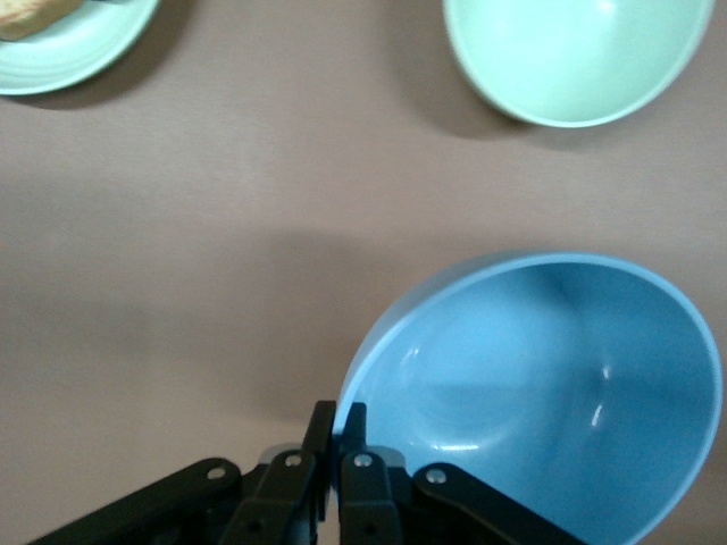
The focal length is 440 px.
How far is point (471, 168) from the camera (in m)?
0.287
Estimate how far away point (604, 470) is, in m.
0.168
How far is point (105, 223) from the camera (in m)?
0.289
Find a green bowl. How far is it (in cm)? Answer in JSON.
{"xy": [557, 63], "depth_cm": 26.8}
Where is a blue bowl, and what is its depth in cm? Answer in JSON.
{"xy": [559, 375], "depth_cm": 18.0}
